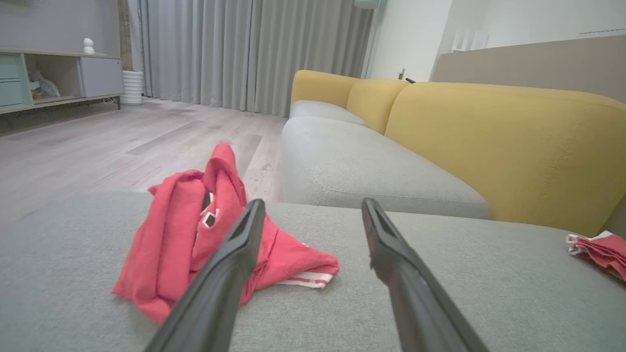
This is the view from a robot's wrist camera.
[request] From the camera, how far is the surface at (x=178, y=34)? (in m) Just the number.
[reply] 3.06
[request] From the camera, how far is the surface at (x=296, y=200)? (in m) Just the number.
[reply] 0.71
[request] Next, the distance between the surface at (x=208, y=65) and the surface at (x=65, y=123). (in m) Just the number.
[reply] 1.89
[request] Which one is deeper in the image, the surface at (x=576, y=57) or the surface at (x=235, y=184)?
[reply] surface at (x=576, y=57)
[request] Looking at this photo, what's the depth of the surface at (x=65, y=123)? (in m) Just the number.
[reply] 1.72
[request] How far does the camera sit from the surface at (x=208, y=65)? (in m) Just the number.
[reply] 3.22
